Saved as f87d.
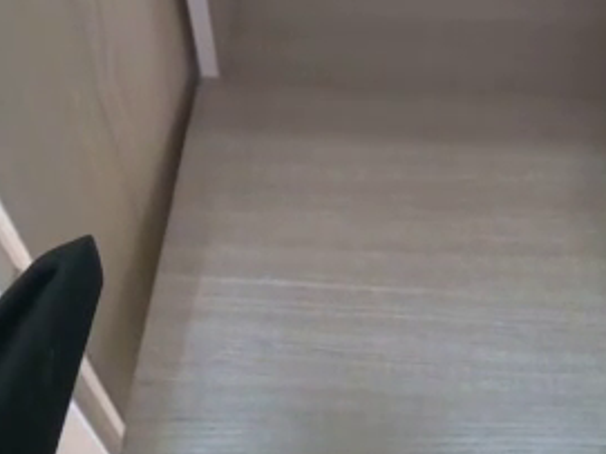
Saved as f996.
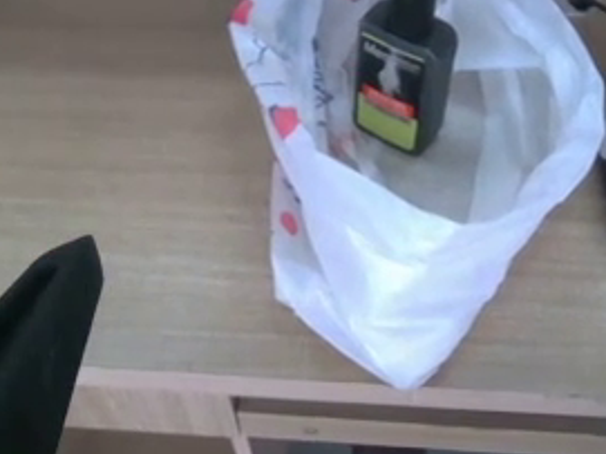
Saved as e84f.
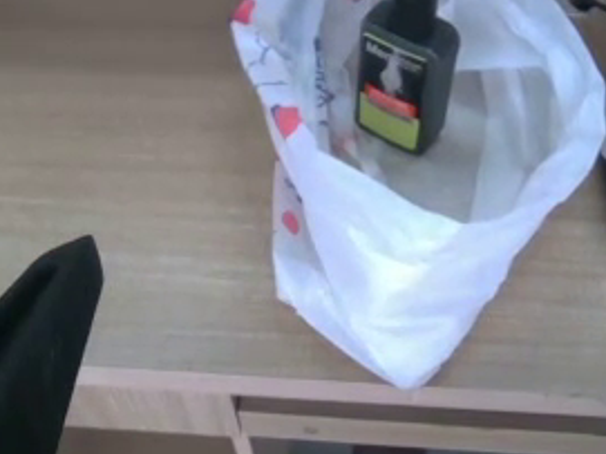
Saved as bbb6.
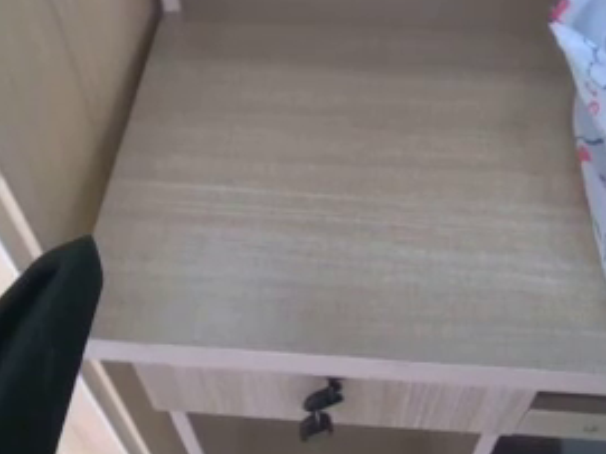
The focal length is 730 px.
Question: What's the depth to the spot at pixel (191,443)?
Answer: 70 cm

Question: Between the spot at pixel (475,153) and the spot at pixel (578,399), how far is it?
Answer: 19 cm

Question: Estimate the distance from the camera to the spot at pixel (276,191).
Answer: 54 cm

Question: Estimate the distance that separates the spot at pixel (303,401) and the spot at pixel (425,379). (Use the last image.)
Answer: 10 cm

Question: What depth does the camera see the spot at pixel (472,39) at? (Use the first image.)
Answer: 65 cm

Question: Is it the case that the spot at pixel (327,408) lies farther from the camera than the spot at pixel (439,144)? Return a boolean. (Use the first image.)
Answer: false

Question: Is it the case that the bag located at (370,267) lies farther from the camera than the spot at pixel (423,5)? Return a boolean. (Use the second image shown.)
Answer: false

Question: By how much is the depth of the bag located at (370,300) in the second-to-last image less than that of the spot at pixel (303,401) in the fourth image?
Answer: 13 cm

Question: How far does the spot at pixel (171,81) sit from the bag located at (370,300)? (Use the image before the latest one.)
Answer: 30 cm

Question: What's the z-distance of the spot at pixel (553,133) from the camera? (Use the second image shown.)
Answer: 52 cm

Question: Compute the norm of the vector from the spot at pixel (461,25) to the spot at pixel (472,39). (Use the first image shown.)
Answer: 2 cm

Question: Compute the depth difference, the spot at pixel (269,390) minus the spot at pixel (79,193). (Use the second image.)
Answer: -9 cm

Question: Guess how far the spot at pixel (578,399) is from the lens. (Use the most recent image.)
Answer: 51 cm

